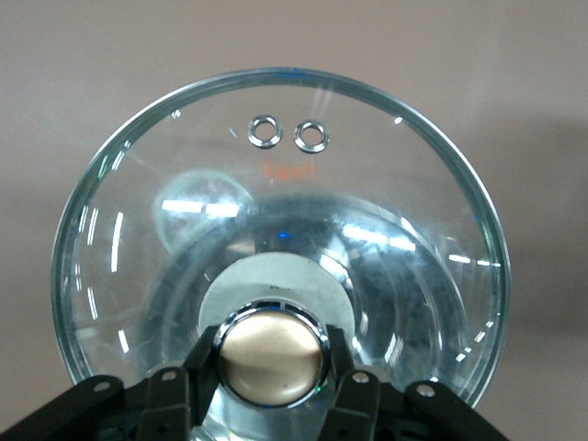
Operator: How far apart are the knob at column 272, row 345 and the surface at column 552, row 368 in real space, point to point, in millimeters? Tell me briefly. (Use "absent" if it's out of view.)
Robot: Just about 426 millimeters.
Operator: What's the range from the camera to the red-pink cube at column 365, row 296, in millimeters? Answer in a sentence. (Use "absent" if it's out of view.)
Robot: absent
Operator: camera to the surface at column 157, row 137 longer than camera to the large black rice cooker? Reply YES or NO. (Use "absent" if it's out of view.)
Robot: absent
